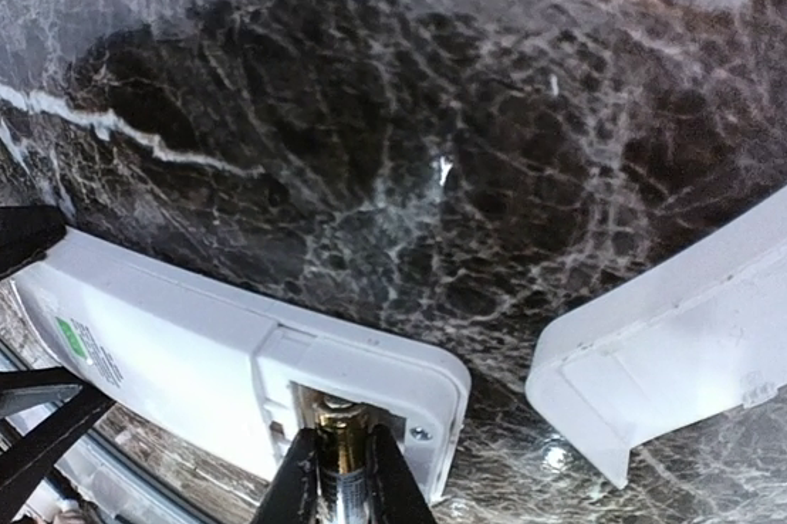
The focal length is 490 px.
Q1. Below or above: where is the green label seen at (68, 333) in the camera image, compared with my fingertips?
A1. above

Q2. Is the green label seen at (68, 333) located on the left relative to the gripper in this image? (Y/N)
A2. Y

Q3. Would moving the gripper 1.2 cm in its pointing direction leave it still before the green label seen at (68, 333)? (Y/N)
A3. Y

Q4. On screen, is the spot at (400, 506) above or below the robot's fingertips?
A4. below

